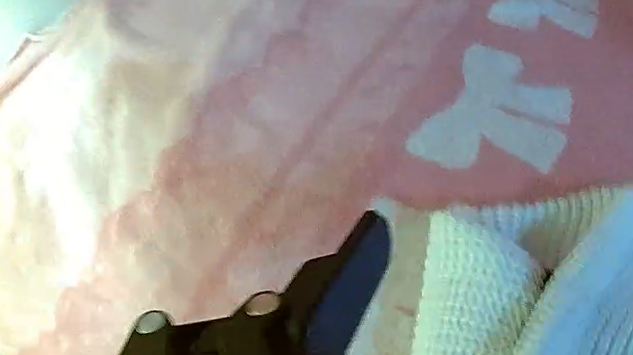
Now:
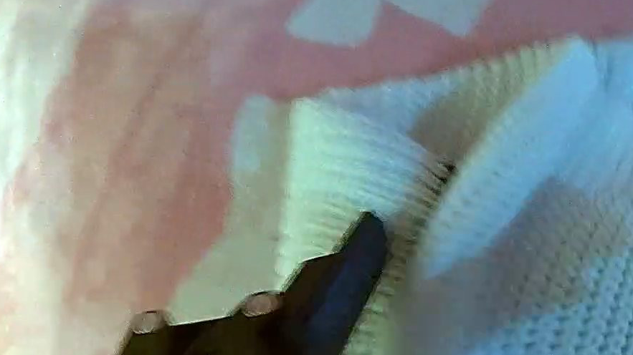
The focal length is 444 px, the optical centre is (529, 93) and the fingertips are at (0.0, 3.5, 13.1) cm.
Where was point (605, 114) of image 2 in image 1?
out of view
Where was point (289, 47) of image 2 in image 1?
[407, 162]
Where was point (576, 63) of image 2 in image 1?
out of view
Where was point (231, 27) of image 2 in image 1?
[353, 135]
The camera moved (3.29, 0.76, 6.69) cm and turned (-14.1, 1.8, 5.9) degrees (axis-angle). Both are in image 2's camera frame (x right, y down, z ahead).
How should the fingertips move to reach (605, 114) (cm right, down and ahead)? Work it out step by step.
Same point in image 1: out of view, so can't triangulate
Depth ≈ 17.3 cm
Right of the camera = (x - centre x) * depth / focal length = (605 - 529) * 17.3 / 444 = 3.0 cm
Down from the camera = (y - centre y) * depth / focal length = (114 - 93) * 17.3 / 444 = 0.8 cm
Offset = (right, down, depth) - fingertips = (3.0, 0.8, 17.3) - (0.0, 3.5, 13.1) = (3.0, -2.7, 4.2) cm
Would the fingertips close on that exact spot? no
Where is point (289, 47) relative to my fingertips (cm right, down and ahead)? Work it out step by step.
Same point in image 1: (407, 162)
Lens distortion: too large to triangulate
Depth ≈ 17.8 cm
Right of the camera ≈ -10.8 cm
Down from the camera ≈ -2.1 cm
Offset = (right, down, depth) - fingertips = (-10.8, -2.1, 17.8) - (0.0, 3.5, 13.1) = (-10.8, -5.6, 4.7) cm
Would the fingertips close on that exact spot? no
